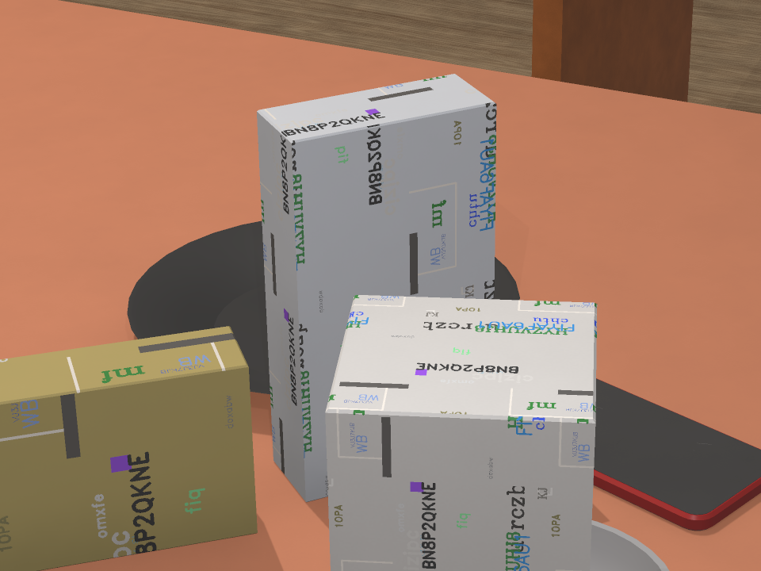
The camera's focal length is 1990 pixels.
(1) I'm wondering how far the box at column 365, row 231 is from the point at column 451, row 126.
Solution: It comes to 5.8 cm.
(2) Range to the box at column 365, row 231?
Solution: Looks like 84.7 cm.
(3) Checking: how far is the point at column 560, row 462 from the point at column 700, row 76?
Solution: I'd say 277.1 cm.
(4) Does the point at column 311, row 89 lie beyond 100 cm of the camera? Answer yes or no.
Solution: Yes.
